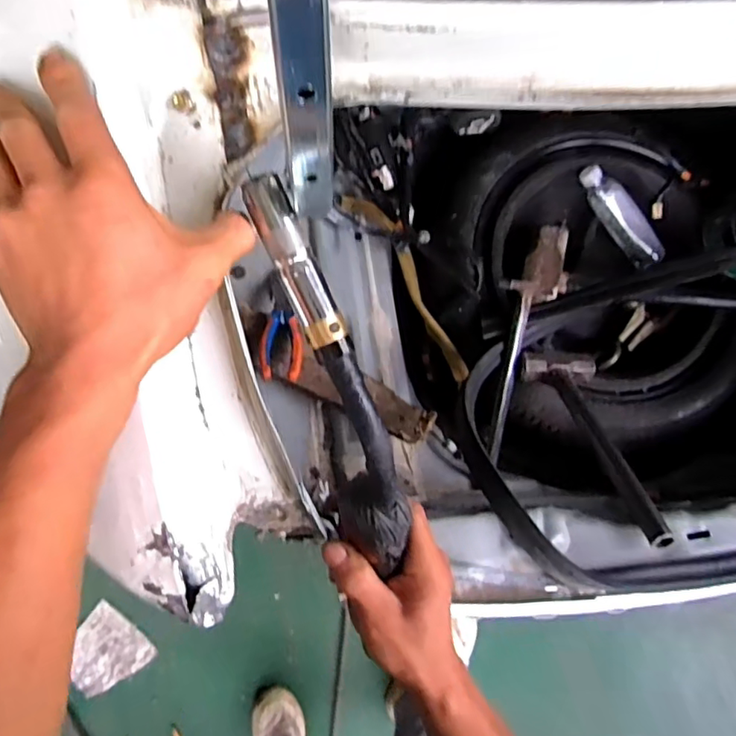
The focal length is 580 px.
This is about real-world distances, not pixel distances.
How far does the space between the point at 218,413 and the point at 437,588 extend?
0.188m

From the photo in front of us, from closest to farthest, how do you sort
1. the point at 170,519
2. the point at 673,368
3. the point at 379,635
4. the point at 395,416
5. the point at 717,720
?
the point at 170,519 < the point at 379,635 < the point at 395,416 < the point at 673,368 < the point at 717,720

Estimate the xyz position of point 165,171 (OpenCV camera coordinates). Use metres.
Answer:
(-0.115, -0.111, 0.328)

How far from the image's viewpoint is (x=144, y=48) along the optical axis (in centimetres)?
30.6

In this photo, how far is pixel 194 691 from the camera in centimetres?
122.4

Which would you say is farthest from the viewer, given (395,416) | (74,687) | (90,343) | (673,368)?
(74,687)

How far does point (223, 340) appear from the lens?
33.2 centimetres

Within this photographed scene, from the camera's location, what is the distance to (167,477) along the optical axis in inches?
11.82

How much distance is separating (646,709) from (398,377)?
1052 millimetres

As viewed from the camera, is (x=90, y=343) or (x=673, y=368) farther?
(x=673, y=368)

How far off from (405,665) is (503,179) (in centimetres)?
73.3

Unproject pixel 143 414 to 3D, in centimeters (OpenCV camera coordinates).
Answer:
(-11.5, 2.4, 29.5)

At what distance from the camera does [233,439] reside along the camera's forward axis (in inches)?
13.29

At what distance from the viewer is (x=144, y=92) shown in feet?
1.036

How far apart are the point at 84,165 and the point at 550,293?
2.449ft

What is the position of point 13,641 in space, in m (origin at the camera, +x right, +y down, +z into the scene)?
(-0.130, 0.100, 0.211)

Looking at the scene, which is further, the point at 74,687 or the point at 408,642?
the point at 74,687

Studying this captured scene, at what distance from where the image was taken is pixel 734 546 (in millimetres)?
640

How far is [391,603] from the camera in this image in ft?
1.243

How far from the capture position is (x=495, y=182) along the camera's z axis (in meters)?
0.894

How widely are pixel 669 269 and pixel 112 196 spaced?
24.94 inches

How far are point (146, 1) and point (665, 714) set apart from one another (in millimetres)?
1616

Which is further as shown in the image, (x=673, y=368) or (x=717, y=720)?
(x=717, y=720)
